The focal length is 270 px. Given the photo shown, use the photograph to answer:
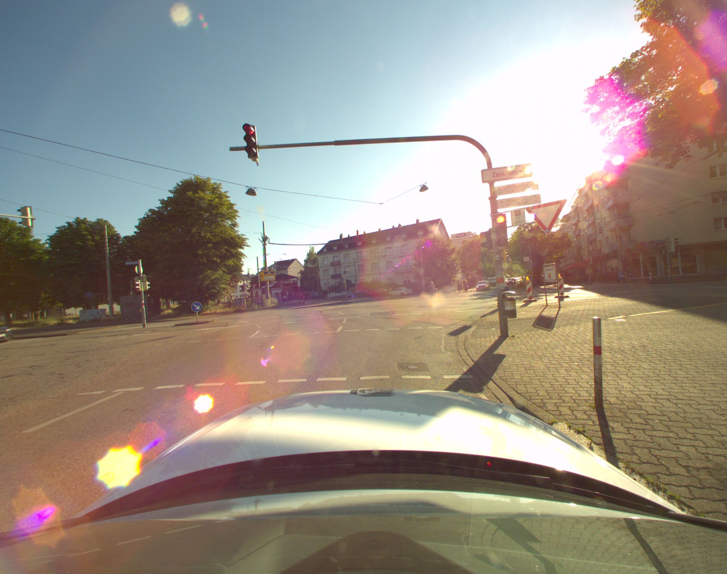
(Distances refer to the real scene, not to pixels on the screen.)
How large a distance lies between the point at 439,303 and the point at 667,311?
1078 centimetres

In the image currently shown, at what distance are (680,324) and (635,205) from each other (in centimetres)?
3618

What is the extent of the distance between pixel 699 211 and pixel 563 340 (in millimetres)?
39844

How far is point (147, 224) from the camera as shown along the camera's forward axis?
27.8 m

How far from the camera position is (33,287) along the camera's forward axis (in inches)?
1367

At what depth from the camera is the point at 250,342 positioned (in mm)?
8536

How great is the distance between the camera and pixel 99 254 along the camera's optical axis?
3577cm

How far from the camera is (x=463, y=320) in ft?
34.1

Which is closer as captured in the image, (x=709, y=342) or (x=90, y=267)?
(x=709, y=342)

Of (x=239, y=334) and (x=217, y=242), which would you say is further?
(x=217, y=242)

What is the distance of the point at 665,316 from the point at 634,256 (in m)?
34.1

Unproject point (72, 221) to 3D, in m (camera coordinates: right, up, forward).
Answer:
(-38.85, 8.25, 35.73)

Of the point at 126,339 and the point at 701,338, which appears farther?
the point at 126,339

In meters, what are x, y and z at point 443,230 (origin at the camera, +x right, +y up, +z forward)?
(19.58, 14.38, 71.68)

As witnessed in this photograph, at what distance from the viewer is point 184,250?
29.0 m

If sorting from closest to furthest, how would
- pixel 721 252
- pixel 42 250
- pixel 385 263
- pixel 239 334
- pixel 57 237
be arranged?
pixel 239 334
pixel 721 252
pixel 57 237
pixel 42 250
pixel 385 263

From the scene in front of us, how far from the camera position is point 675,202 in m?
29.9

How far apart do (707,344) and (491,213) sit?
4579 mm

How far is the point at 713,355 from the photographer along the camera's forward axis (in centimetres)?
412

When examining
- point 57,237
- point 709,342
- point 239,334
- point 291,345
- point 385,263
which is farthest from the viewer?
point 385,263

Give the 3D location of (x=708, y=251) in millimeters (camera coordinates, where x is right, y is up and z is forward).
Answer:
(36653, 3630, 29324)

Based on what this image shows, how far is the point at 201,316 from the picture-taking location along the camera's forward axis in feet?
96.0

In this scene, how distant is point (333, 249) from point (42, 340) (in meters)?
66.6
